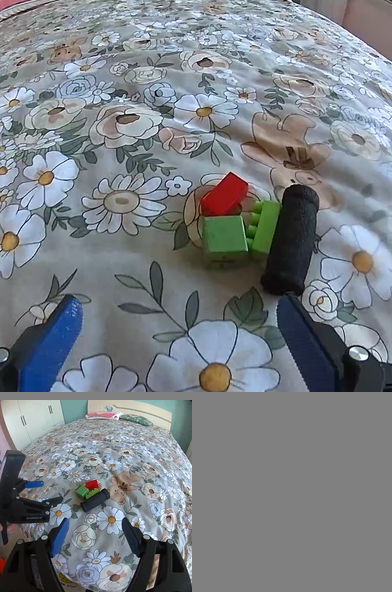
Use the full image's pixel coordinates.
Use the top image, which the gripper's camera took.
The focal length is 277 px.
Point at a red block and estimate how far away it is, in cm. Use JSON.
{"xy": [223, 195], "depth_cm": 22.1}
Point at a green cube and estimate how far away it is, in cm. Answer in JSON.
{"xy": [225, 238], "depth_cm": 19.5}
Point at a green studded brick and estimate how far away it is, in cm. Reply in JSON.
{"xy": [264, 225], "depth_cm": 20.3}
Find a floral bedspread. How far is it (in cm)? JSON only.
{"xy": [133, 115], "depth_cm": 32.1}
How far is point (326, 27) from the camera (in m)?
0.599
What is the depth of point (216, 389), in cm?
14.9
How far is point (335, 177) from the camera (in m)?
0.256
